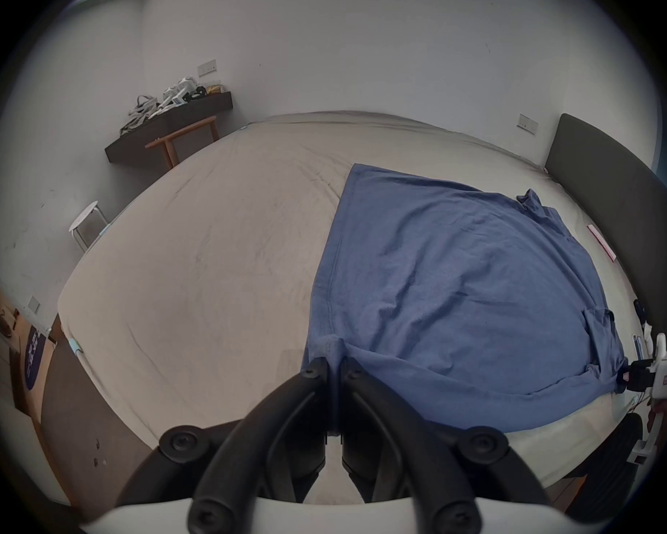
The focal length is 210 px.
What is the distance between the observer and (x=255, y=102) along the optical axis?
3.454 ft

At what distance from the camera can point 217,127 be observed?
3.928ft

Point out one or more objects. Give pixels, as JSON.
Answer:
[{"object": "dark shelf", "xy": [166, 122]}, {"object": "white stool", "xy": [82, 217]}]

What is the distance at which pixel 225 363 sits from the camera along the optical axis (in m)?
0.176

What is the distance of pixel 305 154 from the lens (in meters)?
0.526

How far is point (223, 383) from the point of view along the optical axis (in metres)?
0.163

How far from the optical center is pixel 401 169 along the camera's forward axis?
1.521 feet

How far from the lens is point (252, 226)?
1.024ft

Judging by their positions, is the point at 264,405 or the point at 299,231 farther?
the point at 299,231

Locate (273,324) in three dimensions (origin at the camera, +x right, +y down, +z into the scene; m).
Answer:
(-0.063, 0.060, 0.206)

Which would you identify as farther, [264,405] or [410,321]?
[410,321]

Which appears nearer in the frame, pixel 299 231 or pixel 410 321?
pixel 410 321

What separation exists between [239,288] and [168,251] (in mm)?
181

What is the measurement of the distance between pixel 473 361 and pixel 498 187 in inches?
21.79

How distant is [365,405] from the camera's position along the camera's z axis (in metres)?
0.068

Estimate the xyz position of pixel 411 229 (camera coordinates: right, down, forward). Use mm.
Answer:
(122, -60, 306)

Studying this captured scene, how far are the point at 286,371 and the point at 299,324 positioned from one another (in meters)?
0.051

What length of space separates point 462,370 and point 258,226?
333mm
